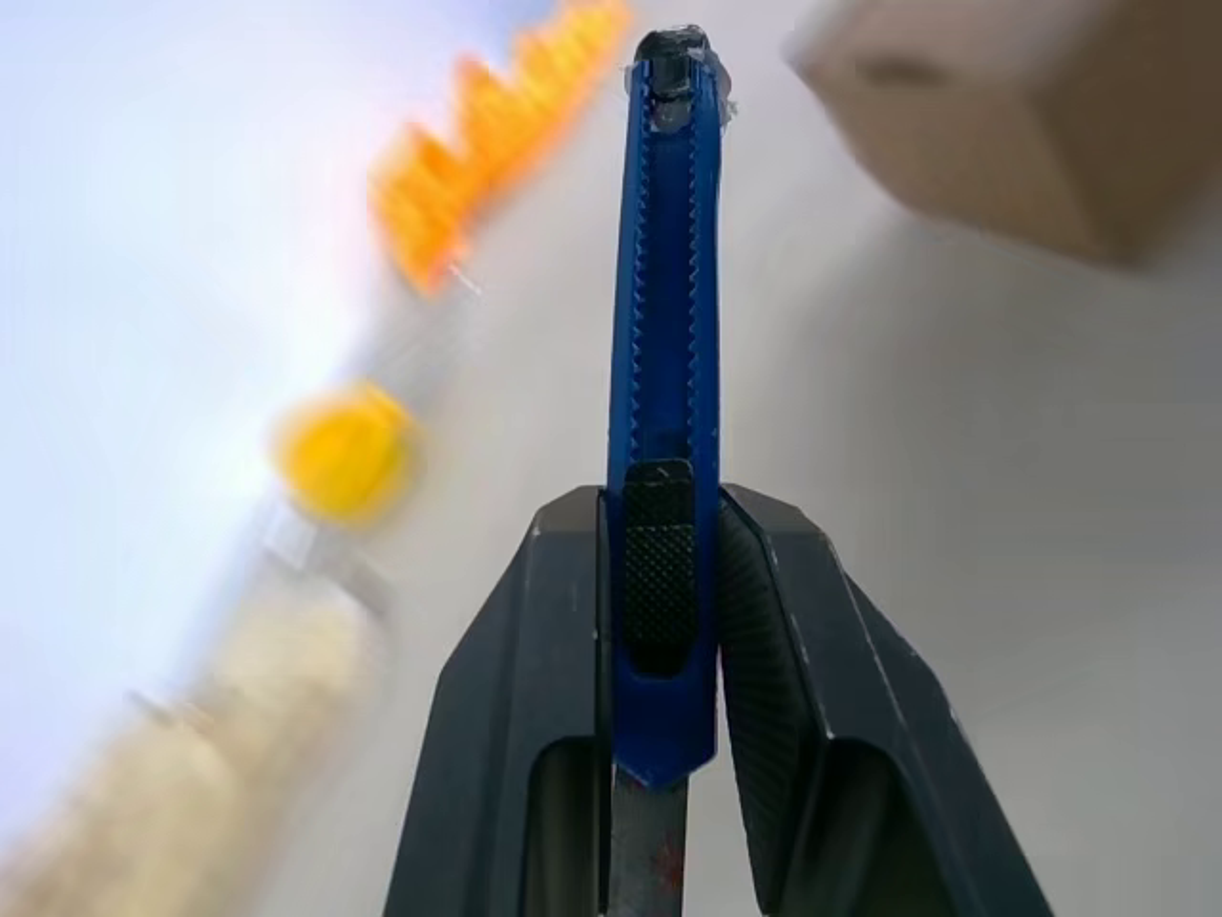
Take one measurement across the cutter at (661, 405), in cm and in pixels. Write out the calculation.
Actual span ~ 1.4 cm
Edges: (610, 405), (719, 407)
Apparent span = sqrt((719 - 610)**2 + (407 - 405)**2) = 109 px
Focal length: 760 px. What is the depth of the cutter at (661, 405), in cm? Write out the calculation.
Depth = focal length * actual span / apparent span = 760 * 1.4 / 109 = 9.8 cm
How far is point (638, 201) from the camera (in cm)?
10.9
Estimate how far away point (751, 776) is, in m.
0.07
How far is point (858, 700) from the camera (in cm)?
6.1
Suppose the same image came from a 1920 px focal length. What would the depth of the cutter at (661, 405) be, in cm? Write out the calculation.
Depth = focal length * actual span / apparent span = 1920 * 1.4 / 109 = 24.7 cm
